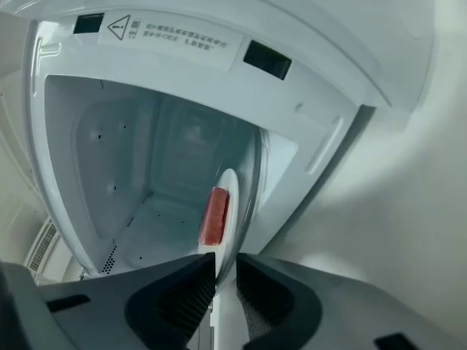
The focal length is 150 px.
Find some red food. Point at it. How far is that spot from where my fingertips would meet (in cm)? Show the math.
Where the fingertips would meet: pixel (218, 253), depth ≈ 10.7 cm
Red food: pixel (214, 218), depth ≈ 14.6 cm
Forward = object depth − fingertip depth = 14.6 − 10.7 = 3.9 cm
Right of the fingertips ≈ -0.6 cm
Down from the fingertips ≈ -1.9 cm
Total distance = √(forward² + right² + down²) = √(3.9² + (-0.6)² + (-1.9)²) = 4.4 cm
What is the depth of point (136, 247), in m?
0.253
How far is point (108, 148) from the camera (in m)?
0.182
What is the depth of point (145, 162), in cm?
31.6
